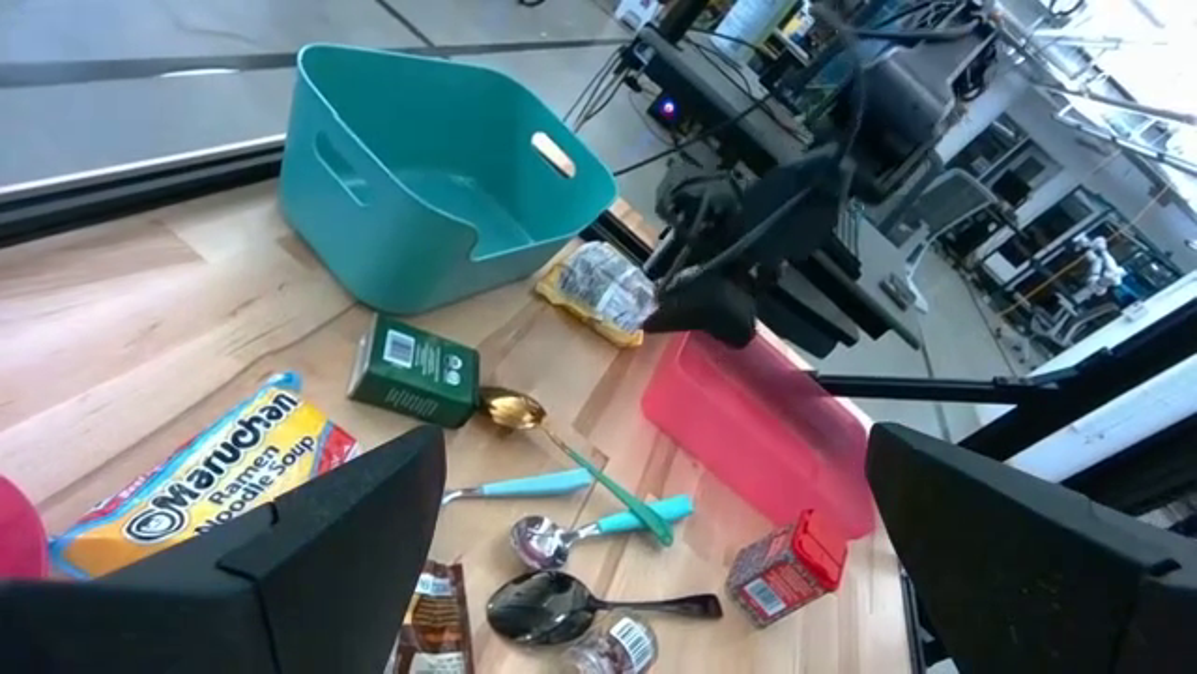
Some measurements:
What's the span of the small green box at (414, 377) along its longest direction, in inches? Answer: 3.2 inches
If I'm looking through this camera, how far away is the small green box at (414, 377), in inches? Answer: 15.8 inches
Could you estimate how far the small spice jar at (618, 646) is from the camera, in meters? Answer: 0.353 meters
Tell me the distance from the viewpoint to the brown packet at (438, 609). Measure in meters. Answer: 0.314 meters
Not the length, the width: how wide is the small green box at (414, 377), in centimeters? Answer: 5.8 centimeters
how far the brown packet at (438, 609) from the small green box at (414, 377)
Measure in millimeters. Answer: 151 millimeters
